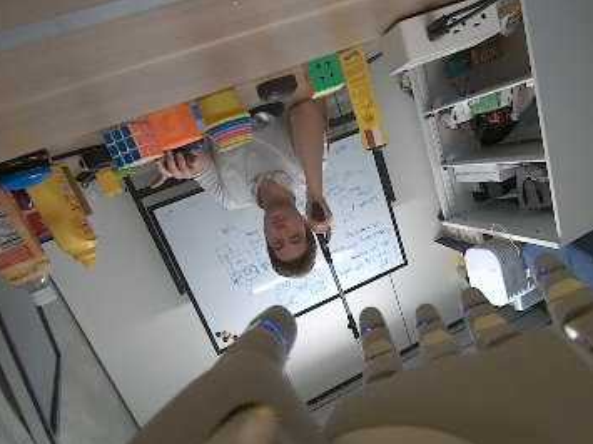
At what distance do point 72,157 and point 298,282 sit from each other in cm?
140.6

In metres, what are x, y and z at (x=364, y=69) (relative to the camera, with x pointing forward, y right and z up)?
(0.652, 0.123, 0.239)

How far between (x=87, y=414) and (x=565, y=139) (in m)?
2.491

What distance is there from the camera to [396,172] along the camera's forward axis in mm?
2294

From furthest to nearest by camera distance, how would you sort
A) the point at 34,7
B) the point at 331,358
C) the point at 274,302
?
the point at 331,358
the point at 274,302
the point at 34,7

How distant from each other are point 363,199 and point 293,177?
2.533 feet

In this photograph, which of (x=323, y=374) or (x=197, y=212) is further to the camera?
(x=323, y=374)

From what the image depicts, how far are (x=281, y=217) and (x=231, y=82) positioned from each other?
3.015 feet

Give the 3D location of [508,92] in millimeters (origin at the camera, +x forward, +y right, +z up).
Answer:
(1541, 934, 524)

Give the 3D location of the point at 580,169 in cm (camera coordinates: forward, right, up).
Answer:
(135.6, 116.0, 20.4)

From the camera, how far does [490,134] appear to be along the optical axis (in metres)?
1.922

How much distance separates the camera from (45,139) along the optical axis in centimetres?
45.4

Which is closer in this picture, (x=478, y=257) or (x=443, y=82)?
(x=478, y=257)

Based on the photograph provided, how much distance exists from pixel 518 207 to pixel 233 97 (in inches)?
68.73

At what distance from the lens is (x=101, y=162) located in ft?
2.618

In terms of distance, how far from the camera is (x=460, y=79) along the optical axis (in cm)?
212.9

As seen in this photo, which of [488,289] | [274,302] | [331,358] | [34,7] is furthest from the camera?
[331,358]

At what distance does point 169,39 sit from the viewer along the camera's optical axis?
297 millimetres

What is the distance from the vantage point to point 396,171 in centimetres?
229.3

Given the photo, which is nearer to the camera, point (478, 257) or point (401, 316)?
point (478, 257)

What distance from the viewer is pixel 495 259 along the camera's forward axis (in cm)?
169.1

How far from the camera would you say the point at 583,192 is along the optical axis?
1.373 metres

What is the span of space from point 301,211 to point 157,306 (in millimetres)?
1187
